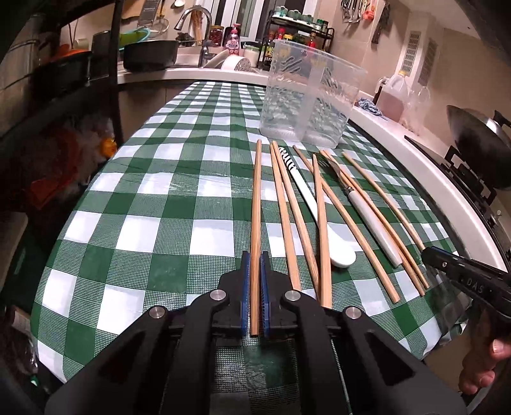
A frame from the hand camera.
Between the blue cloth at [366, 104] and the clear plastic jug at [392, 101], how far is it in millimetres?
About 252mm.
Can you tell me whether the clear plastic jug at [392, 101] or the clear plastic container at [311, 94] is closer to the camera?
The clear plastic container is nearer.
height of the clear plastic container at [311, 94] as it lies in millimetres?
It's 142mm tall.
